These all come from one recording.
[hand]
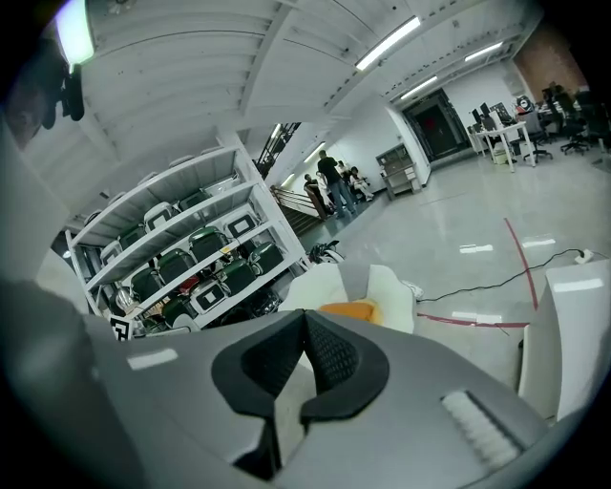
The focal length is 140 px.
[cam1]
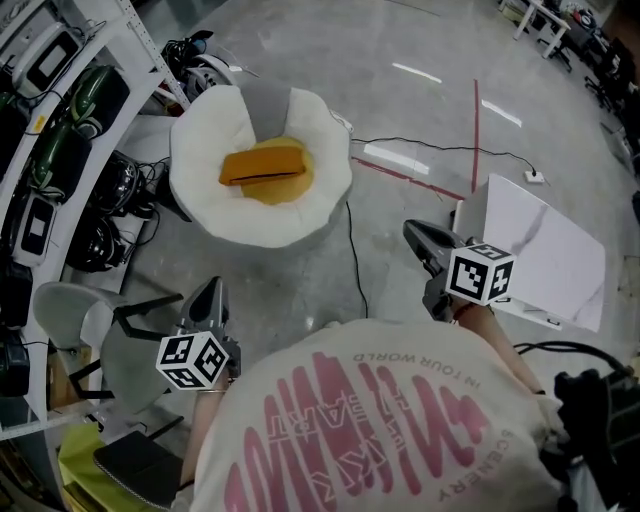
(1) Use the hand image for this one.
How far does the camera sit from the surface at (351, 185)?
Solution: 4.26 m
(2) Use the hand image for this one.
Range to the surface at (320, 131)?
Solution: 3.86 m
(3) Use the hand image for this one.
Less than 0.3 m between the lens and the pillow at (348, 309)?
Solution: no
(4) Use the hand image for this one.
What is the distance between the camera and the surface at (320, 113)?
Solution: 2.71 m
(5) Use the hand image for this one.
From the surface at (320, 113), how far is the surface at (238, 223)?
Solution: 3.29 m
